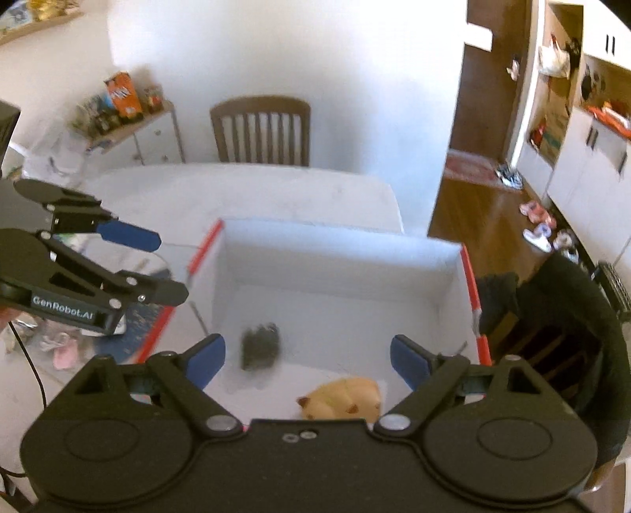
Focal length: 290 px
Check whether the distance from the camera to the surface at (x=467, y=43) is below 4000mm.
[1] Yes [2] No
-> 1
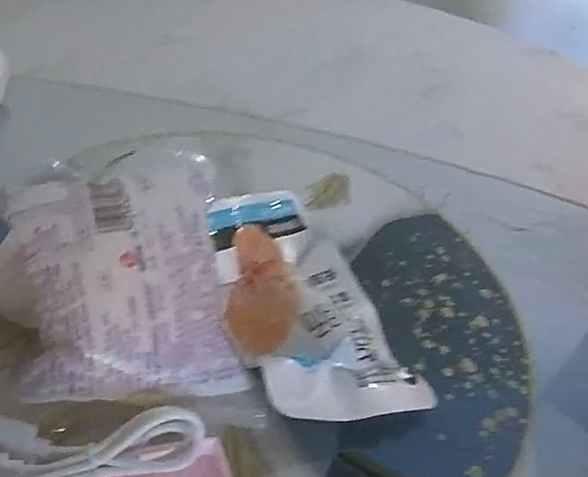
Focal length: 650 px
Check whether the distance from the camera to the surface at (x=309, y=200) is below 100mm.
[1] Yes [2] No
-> 2
